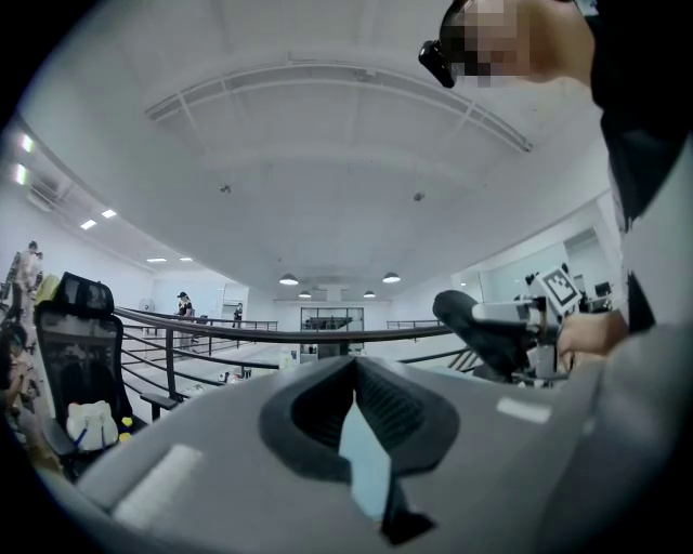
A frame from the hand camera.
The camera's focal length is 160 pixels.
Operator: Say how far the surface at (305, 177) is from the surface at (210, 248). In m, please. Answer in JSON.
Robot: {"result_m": 2.62}
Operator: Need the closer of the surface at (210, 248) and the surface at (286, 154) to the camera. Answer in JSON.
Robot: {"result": "surface at (286, 154)"}
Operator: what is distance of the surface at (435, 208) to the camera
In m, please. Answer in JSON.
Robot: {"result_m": 3.52}
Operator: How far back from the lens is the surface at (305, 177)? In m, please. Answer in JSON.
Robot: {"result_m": 2.78}
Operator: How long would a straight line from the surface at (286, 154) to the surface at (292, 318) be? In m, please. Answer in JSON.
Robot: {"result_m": 6.78}
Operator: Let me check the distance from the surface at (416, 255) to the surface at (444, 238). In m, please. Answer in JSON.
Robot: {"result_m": 1.35}
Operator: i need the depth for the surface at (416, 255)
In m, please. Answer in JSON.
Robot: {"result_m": 5.31}
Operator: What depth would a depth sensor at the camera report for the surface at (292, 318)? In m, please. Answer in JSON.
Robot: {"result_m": 7.40}
